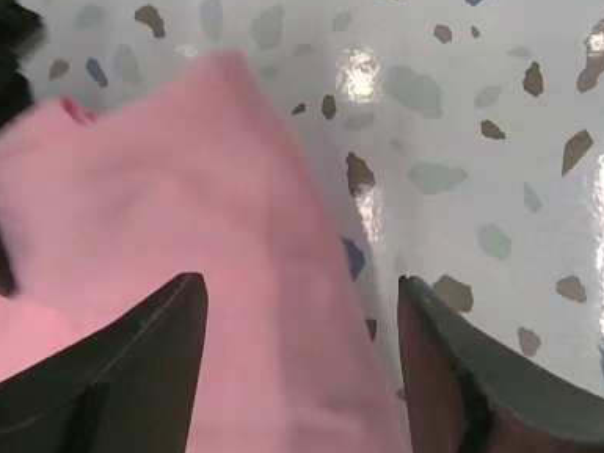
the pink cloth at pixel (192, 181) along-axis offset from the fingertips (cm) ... 6.5
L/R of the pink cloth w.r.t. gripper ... left
